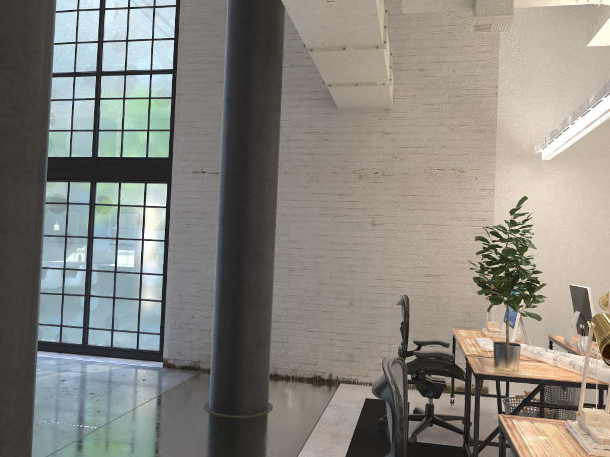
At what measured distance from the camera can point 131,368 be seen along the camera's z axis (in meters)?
6.06

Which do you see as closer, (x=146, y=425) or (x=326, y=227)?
(x=146, y=425)

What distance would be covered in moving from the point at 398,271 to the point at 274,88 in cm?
232

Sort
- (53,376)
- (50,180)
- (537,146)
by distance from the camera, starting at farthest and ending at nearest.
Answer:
(50,180) → (53,376) → (537,146)

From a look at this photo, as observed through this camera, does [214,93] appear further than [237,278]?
Yes

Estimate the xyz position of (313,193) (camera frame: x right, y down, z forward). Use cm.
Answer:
(10, -48, 587)

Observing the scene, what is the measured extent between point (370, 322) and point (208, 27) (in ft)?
12.7

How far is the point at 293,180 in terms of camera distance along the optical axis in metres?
5.92

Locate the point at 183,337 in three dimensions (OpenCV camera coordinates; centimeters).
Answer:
(-141, 117, 613)

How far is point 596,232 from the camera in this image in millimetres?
5263

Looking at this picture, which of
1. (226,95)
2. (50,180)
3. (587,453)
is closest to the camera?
(587,453)

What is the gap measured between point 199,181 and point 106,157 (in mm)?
1436

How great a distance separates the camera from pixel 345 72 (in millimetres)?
4620

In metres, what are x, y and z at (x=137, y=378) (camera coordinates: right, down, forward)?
(-1.77, 1.51, 5.59)

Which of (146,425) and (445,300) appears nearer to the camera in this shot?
(146,425)

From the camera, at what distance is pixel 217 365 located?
458cm

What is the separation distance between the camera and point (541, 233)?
17.6ft

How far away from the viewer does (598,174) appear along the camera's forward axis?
5276 mm

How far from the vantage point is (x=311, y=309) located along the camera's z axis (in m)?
5.83

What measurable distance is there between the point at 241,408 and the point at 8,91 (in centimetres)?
346

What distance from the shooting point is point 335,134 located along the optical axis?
230 inches

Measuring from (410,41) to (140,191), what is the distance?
12.1ft

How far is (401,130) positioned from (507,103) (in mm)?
1113
